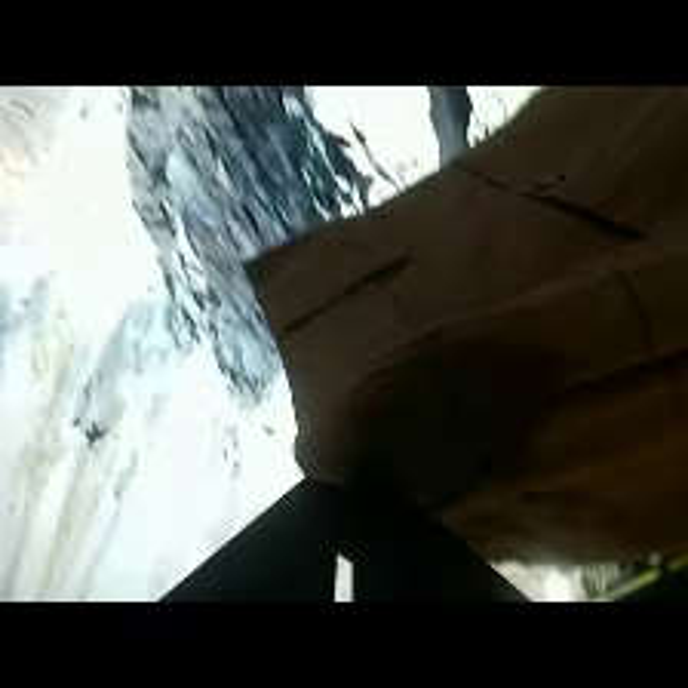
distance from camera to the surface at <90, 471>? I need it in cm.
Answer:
Looks like 34.1 cm.
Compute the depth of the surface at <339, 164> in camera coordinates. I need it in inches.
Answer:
The surface at <339, 164> sits about 12.5 in away.
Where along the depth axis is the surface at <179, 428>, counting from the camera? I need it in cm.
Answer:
33.6 cm.
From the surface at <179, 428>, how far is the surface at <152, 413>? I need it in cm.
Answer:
approx 1.4 cm
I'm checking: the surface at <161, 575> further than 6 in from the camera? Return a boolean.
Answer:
True
